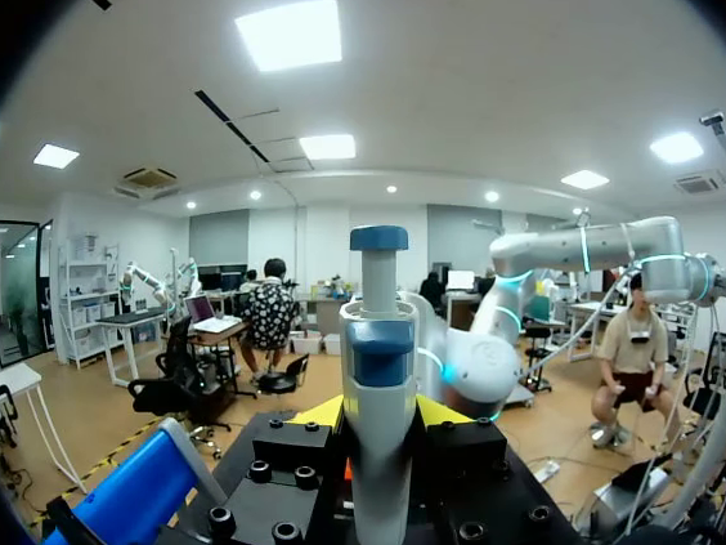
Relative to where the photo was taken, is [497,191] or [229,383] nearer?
[229,383]

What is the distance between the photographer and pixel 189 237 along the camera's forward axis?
17.651ft

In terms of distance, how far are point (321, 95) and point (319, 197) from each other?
3.046 meters

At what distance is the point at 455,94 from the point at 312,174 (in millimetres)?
2404

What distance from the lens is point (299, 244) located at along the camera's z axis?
5.389 m

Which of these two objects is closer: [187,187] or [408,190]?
[187,187]

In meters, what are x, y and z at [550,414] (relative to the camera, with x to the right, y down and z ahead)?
(1.591, 1.178, 1.689)

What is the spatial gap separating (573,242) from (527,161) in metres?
3.324

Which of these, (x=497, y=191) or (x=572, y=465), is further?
(x=497, y=191)

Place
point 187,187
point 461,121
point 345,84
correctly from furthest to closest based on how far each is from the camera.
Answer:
point 187,187 → point 461,121 → point 345,84

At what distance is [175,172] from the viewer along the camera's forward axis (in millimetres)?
2964

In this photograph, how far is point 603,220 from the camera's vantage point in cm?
433.0

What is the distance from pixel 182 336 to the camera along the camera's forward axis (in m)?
1.353

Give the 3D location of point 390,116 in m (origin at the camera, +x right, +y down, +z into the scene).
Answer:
(0.246, -1.516, 2.332)

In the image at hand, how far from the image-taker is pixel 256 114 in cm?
208.7

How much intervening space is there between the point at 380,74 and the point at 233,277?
15.944ft

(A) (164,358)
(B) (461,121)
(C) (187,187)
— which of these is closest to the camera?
(A) (164,358)

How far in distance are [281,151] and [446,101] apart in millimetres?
2013

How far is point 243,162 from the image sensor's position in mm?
3207

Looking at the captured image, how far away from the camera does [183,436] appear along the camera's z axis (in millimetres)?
203

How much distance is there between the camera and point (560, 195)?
375.7cm

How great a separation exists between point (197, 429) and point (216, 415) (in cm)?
37.6

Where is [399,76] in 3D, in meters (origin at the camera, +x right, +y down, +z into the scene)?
(0.252, -1.507, 1.685)
